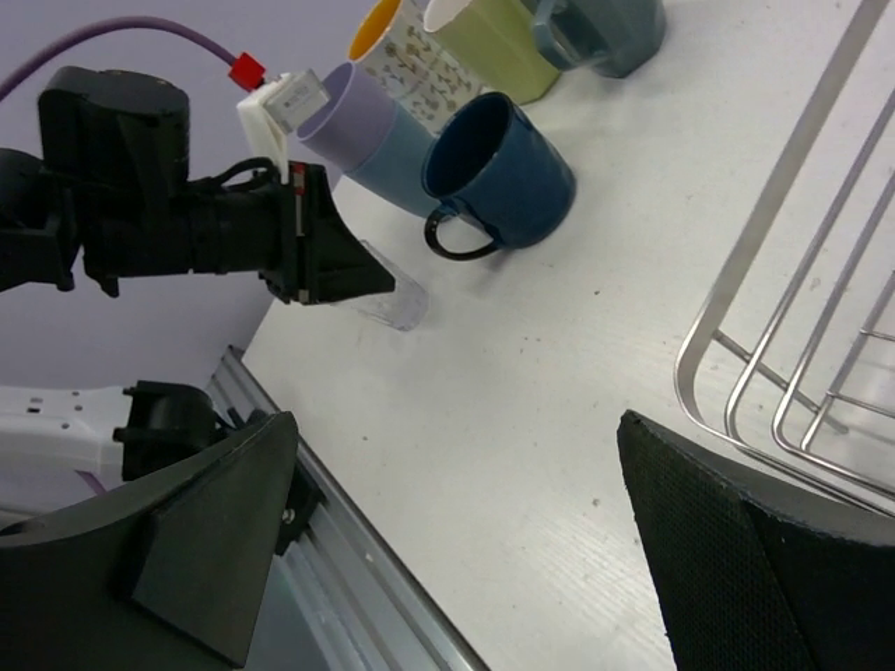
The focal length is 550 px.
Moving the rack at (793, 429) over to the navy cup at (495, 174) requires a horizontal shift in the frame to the left.
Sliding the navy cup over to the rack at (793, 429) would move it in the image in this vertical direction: down.
